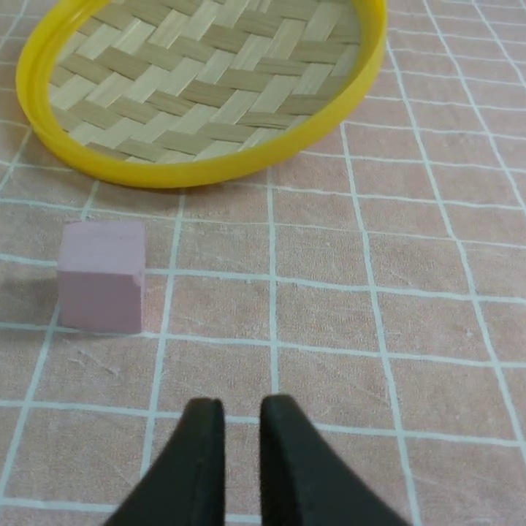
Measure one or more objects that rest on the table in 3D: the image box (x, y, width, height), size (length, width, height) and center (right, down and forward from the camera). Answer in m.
- pink cube: [57, 221, 89, 113]; [0.034, 0.033, 0.035]; [-0.067, 0.008, 0.280] m

